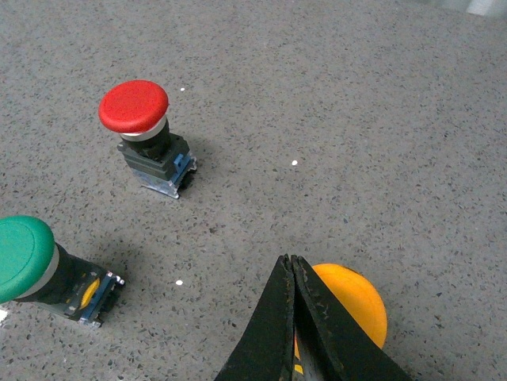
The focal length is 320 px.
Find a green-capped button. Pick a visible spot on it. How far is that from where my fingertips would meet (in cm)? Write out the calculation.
Where the fingertips would meet: pixel (278, 265), depth ≈ 10.0 cm
Green-capped button: pixel (27, 240), depth ≈ 13.3 cm
Ahead = object depth - fingertip depth = 13.3 - 10.0 = 3.3 cm
Right of the fingertips ≈ -10.4 cm
Down from the fingertips ≈ -0.3 cm
Straight-line distance = √(ahead² + right² + down²) = √(3.3² + (-10.4)² + (-0.3)²) = 10.9 cm
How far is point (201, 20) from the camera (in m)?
0.331
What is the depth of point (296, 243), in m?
0.203
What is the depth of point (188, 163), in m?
0.219
